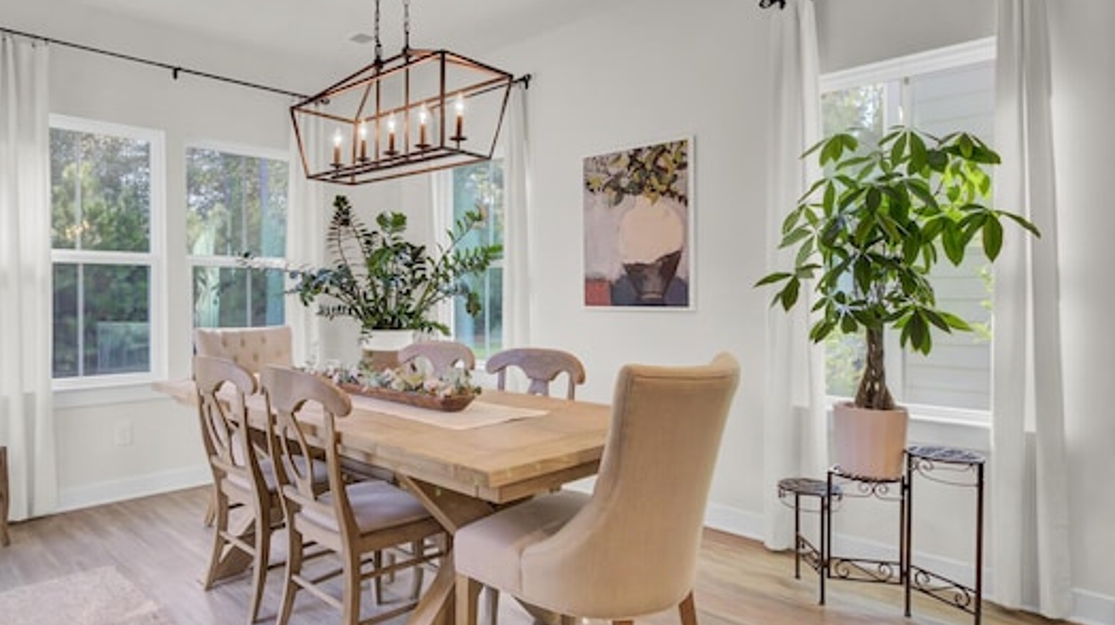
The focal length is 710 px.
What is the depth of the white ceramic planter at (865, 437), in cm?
266.2
